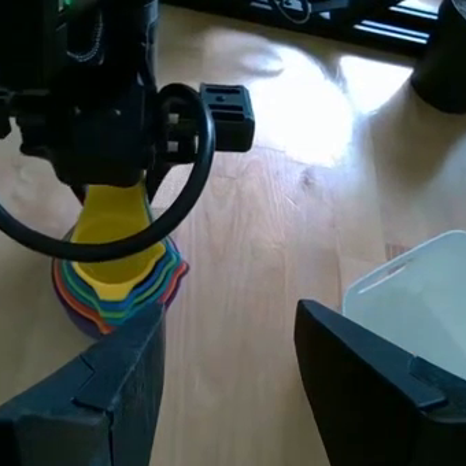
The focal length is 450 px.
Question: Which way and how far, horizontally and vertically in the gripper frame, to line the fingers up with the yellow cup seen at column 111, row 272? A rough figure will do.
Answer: 6 cm left and 5 cm down.

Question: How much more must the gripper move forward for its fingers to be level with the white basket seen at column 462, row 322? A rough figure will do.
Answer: 22 cm.

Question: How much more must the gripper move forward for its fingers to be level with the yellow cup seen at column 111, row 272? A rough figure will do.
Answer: 15 cm.

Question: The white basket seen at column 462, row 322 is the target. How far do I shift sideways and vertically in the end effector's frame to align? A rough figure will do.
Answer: 21 cm right and 12 cm down.

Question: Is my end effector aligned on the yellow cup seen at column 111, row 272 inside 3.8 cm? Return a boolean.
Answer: False

